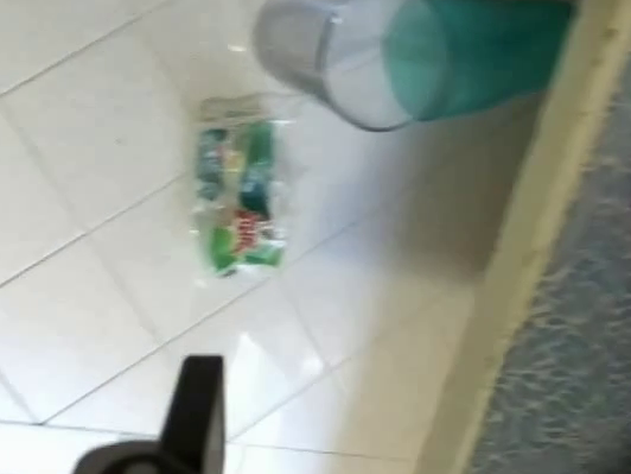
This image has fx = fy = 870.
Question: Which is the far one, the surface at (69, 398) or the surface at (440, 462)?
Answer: the surface at (69, 398)

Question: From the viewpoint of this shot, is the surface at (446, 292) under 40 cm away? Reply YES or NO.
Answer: NO

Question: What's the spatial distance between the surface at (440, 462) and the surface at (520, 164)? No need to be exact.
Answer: 48 cm

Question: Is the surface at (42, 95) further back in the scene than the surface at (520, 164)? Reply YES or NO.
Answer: NO

